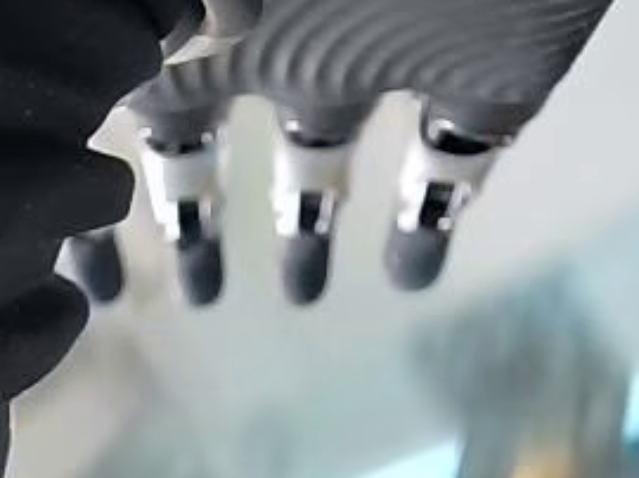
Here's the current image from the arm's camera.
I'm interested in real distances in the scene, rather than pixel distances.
**How far do you reckon pixel (188, 154) is from pixel (43, 67)? Roughly is fine.**
Approx. 0.11 m

**Measure pixel (294, 192) to pixel (365, 91), straight line. Roughly is fine.**
Approx. 0.05 m

**what is distance between pixel (431, 150) and pixel (557, 1)
Roughly is fine.**
Approx. 0.05 m

**Taking pixel (365, 91) as the closer one, how much farther is pixel (294, 192)? Roughly is fine.**
Approx. 0.04 m

